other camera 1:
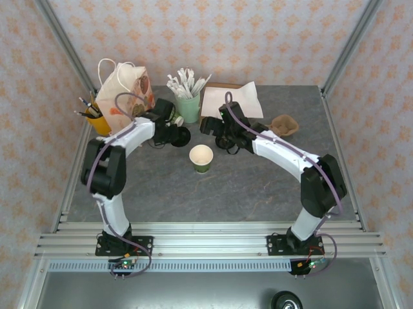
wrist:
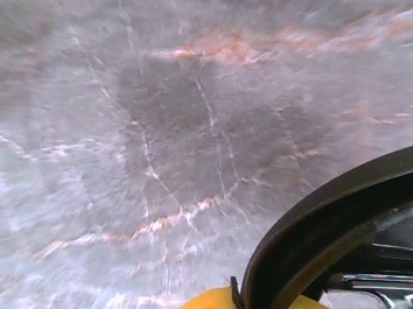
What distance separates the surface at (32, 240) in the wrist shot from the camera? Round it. The distance from the camera to the surface at (32, 240) in the wrist shot is 0.15 m.
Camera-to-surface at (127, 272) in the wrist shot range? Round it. In camera coordinates, the surface at (127, 272) in the wrist shot has a depth of 0.15 m.
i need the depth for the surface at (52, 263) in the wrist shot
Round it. The surface at (52, 263) in the wrist shot appears at a camera distance of 0.15 m.
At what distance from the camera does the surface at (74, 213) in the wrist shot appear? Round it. The surface at (74, 213) in the wrist shot lies at roughly 0.15 m from the camera.
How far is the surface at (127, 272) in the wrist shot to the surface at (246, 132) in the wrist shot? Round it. The 3D distance between the surface at (127, 272) in the wrist shot and the surface at (246, 132) in the wrist shot comes to 0.06 m.
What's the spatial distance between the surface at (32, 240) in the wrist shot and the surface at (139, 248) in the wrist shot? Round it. As the crow flies, the surface at (32, 240) in the wrist shot to the surface at (139, 248) in the wrist shot is 0.03 m.
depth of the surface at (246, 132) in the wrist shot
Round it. Seen from the camera, the surface at (246, 132) in the wrist shot lies at a depth of 0.15 m.
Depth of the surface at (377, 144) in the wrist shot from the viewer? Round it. The surface at (377, 144) in the wrist shot sits 0.15 m from the camera.
